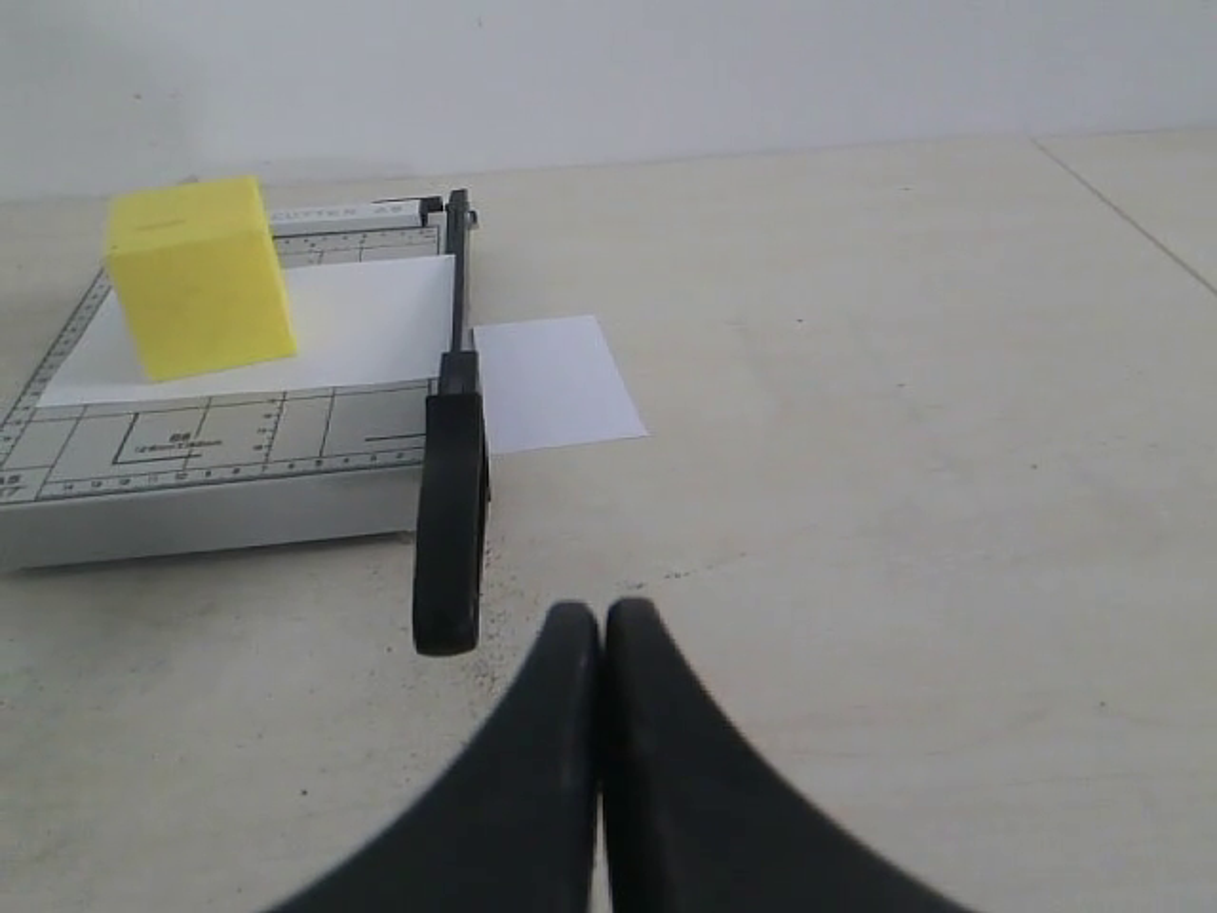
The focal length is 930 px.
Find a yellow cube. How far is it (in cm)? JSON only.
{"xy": [193, 265], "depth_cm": 37.9}
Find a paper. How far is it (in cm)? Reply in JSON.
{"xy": [556, 390], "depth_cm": 45.3}
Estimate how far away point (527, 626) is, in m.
0.338
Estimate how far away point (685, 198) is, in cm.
61.9
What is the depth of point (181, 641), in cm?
34.0
